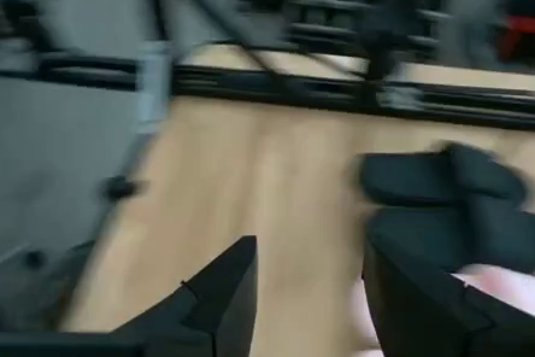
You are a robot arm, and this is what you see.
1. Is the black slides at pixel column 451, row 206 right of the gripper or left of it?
right
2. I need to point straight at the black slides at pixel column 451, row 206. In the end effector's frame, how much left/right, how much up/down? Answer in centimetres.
right: 20.8 cm / down: 13.6 cm
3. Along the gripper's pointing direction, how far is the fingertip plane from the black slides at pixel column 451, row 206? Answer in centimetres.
33.8 cm
